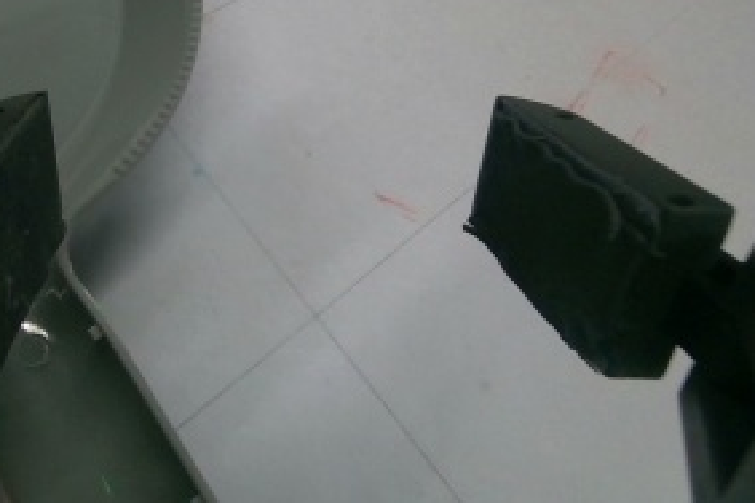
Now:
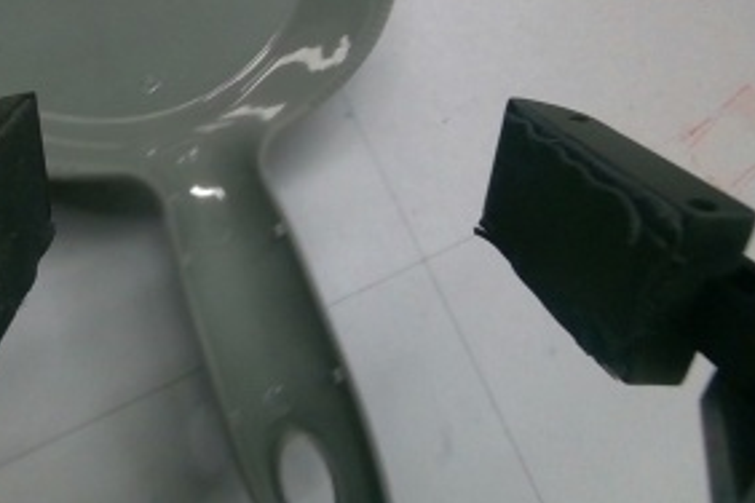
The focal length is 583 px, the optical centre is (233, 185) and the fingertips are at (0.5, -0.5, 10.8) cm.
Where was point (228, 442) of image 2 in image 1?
out of view
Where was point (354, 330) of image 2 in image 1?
[248, 422]
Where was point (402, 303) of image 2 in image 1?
[300, 374]
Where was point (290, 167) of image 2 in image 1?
[134, 247]
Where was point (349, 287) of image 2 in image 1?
[233, 370]
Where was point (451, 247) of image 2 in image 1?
[343, 294]
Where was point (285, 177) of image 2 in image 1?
[124, 263]
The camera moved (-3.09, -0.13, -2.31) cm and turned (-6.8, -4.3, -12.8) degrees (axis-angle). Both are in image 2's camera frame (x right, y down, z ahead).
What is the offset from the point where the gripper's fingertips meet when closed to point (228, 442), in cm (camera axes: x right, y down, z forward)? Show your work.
Same point in image 1: out of view, so can't triangulate
Estimated depth ≈ 15.0 cm
Right of the camera = (x - centre x) × depth / focal length = (228 - 233) × 15.0 / 583 = -0.1 cm
Down from the camera = (y - centre y) × depth / focal length = (442 - 185) × 15.0 / 583 = 6.6 cm
From the fingertips = (right, down, depth) - fingertips = (-0.1, 6.6, 15.0) - (0.5, -0.5, 10.8) = (-0.6, 7.1, 4.2) cm
Between the fingers? no
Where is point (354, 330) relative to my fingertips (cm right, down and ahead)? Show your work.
Same point in image 1: (248, 422)
Lens distortion: small
With the camera's turn undone = (248, 422) rotated by (6.8, 4.3, 12.8) degrees = (247, 348)
Shift in x = 247 - 354 = -107 px
Pixels from centre = 247 - 233 = 14 px
Depth = (focal length × move right - pixels from centre × move ahead) / shift = (583 × (-3.09) - 14 × (-2.31)) / (-107) = (-1801.47 - (-32.34)) / (-107) = -1769.13 / (-107) = 16.5 cm
Right of the camera = (x - centre x) × depth / focal length = (354 - 233) × 16.5 / 583 = 3.4 cm
Down from the camera = (y - centre y) × depth / focal length = (330 - 185) × 16.5 / 583 = 4.1 cm
From the fingertips = (right, down, depth) - fingertips = (3.4, 4.1, 16.5) - (0.5, -0.5, 10.8) = (2.9, 4.6, 5.7) cm
Between the fingers? no
